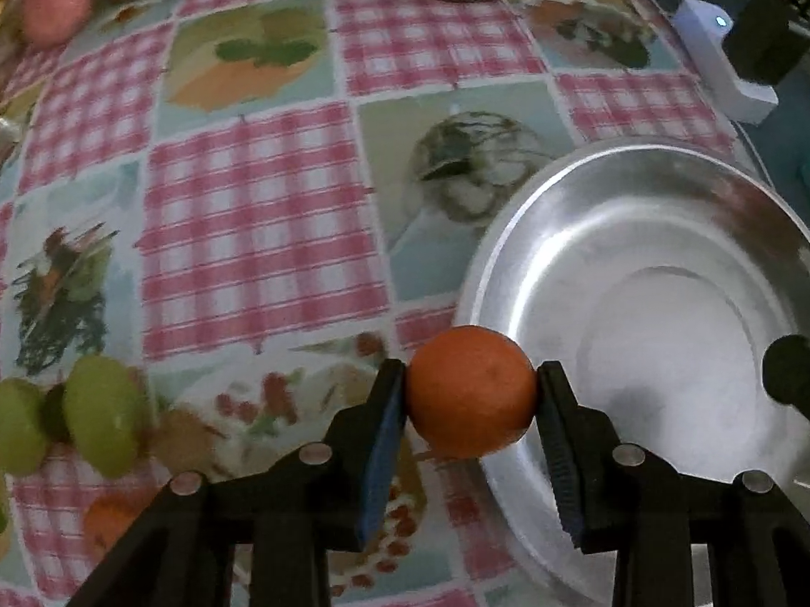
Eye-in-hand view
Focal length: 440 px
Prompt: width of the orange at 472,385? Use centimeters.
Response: Roughly 3.5 centimeters

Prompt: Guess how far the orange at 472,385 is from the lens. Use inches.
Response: Roughly 4.2 inches

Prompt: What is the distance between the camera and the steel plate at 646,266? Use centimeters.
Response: Roughly 21.7 centimeters

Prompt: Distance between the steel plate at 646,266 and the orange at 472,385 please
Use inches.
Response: Roughly 5.8 inches

